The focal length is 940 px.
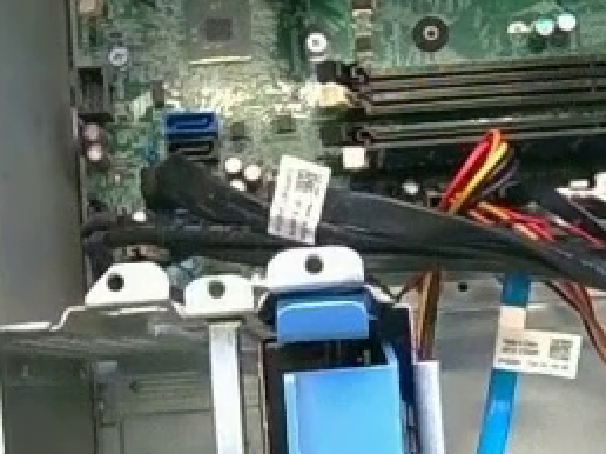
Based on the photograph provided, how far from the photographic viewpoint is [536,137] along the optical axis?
0.283m

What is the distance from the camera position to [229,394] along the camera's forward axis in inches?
6.69

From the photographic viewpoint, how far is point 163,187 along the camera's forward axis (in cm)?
27.5

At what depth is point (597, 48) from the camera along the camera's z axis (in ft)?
1.052

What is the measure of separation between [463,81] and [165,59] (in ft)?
0.327

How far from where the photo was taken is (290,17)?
32.6 cm

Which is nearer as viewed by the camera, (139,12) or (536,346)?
(536,346)

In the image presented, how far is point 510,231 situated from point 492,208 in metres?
0.024

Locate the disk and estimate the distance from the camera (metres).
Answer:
(341, 438), 0.165 metres

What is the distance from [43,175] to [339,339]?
129mm

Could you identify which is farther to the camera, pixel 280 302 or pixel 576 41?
pixel 576 41

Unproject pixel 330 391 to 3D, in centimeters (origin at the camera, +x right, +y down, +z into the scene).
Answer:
(0.5, 3.0, 16.7)

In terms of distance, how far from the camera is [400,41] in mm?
324

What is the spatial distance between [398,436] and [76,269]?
163 mm

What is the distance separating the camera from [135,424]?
12.50 inches

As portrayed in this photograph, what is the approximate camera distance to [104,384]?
0.320 metres

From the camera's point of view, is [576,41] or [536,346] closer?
[536,346]

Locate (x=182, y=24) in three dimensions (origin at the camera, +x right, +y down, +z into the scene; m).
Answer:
(-0.040, -0.067, 0.327)
